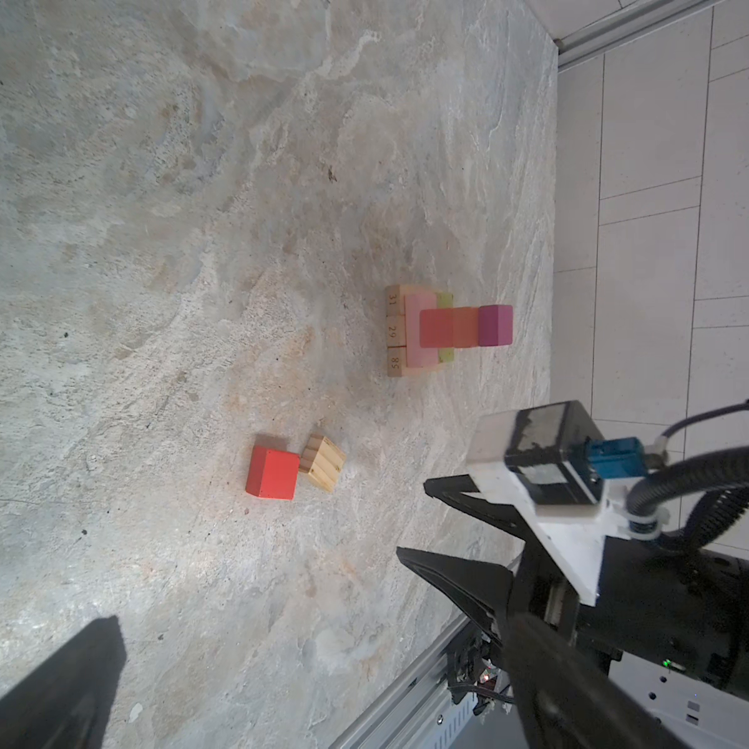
- Gripper aimed at the tan cube seen at [321, 464], within 1.8 inches? Answer in JSON.
- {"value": false}
- In which direction and by how much should the end effector translate sideways to align with the magenta cube seen at [495, 316] in inches? Answer in JSON. Use signs: + is right.
- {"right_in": 6.2}
- How far away is the red cube seen at [275, 466] from the hand's fingertips in inches? Answer in JSON.
- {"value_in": 7.2}
- Distance from the jaw tips to the magenta cube seen at [495, 316] along the approach axis in inches? Answer in JSON.
- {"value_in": 11.1}
- what's the forward distance to the tan cube seen at [321, 464] from the fingertips along the tool axis
(in inches) Answer in JSON.
- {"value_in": 7.7}
